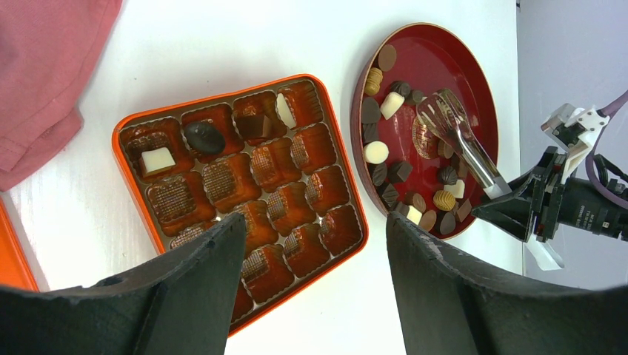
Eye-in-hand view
### If this photo were flipped top-to-bottom, on which side would the dark red plate at (437,66) appear, left or right?
Right

### In a 1x2 grid whose cells are indexed by decreasing x, which cell contains the dark red plate at (437,66), column 1 or column 0?
Column 0

